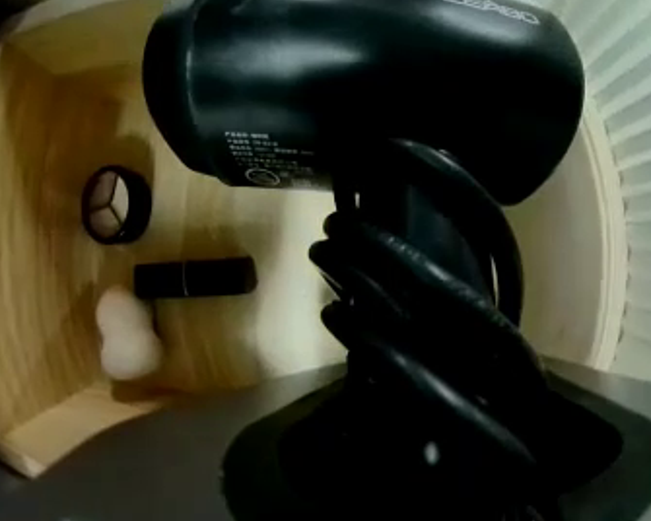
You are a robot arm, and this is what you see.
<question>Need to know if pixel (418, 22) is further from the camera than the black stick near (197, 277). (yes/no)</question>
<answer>no</answer>
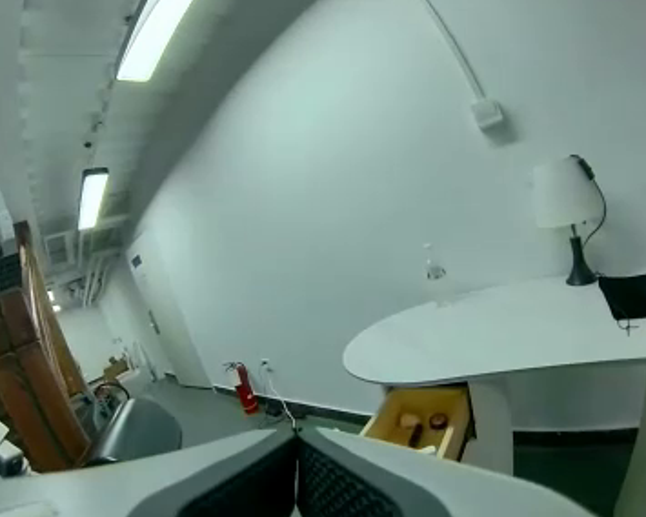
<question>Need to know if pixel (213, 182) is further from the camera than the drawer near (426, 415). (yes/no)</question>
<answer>yes</answer>
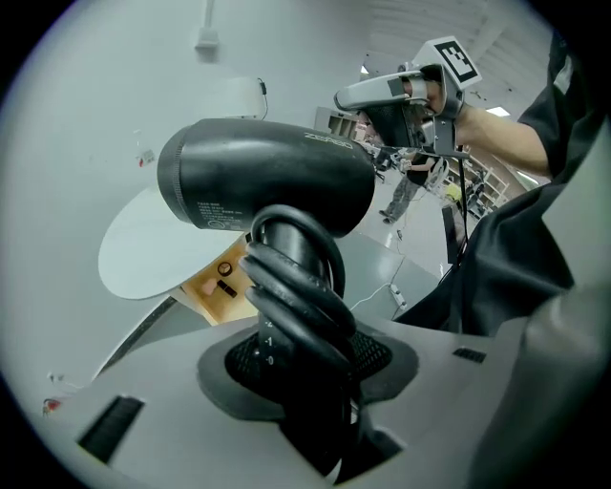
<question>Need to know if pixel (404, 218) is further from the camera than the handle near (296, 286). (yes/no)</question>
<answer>yes</answer>
